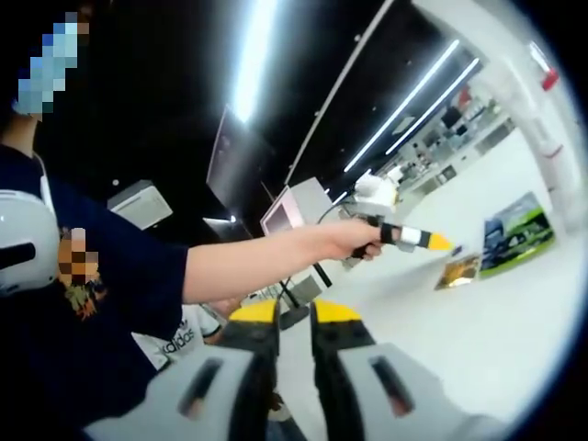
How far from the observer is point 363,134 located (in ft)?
13.464

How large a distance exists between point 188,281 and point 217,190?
933 millimetres

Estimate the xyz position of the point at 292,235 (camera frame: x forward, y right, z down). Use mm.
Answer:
(320, -1, 30)

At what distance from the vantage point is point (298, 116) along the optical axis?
9.343ft

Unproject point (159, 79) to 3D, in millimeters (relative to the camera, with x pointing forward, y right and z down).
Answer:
(1223, -1380, -1427)

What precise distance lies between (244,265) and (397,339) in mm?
245

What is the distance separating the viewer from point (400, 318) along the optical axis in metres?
0.202

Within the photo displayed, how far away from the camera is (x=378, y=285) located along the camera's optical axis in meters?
0.363

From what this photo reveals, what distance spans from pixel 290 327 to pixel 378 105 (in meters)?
4.317

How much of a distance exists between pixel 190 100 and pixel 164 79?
1.491ft

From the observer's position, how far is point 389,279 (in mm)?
349

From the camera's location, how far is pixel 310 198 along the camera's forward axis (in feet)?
15.001

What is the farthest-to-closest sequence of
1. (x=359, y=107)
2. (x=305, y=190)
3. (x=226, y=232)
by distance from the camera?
(x=305, y=190)
(x=359, y=107)
(x=226, y=232)

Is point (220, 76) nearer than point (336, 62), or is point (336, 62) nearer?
point (220, 76)

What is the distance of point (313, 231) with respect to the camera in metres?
0.316

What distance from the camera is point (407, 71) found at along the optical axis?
244.0 centimetres

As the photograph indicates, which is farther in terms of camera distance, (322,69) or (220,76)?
(322,69)
